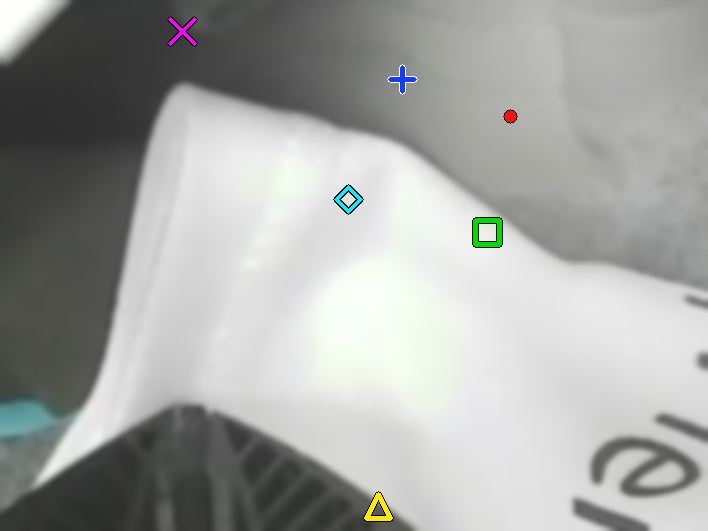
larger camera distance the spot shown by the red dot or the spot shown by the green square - The spot shown by the green square
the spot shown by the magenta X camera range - 0.110 meters
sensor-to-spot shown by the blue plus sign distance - 0.109 meters
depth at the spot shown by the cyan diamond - 0.123 meters
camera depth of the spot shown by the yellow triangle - 0.106 meters
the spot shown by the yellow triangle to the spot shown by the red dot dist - 0.040 meters
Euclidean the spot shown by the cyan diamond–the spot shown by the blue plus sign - 0.019 meters
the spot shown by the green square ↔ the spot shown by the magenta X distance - 0.043 meters
